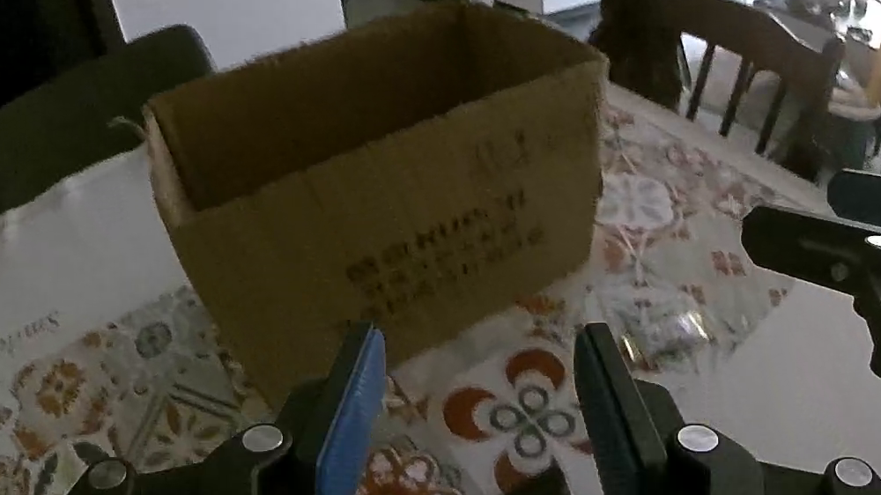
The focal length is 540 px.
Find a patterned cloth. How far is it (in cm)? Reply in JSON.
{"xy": [150, 386], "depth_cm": 30.0}
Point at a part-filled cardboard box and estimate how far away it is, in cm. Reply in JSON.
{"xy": [404, 175], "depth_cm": 23.8}
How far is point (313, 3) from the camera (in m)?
1.380
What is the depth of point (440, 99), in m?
0.402
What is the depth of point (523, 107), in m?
0.257
